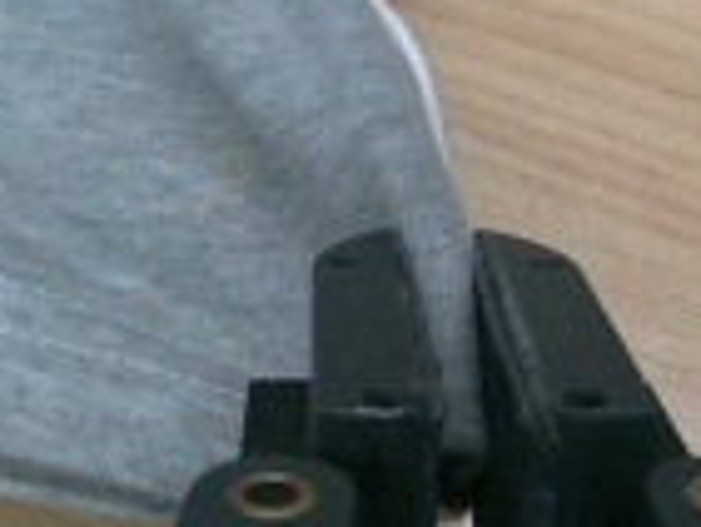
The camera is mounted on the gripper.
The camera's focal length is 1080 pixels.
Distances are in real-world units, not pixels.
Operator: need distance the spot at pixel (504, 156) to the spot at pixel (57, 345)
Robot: 7.7 cm
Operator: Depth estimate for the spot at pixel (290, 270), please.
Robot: 14.7 cm
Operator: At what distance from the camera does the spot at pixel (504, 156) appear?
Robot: 17.5 cm
